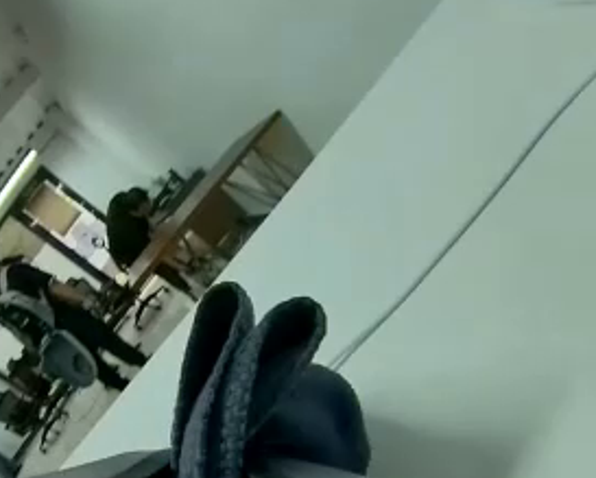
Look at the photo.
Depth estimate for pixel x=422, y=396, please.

~0.14 metres

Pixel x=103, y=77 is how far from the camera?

~2.12 metres

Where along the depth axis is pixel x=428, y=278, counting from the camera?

~0.18 metres

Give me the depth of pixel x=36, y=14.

~1.69 metres

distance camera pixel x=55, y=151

~3.59 metres

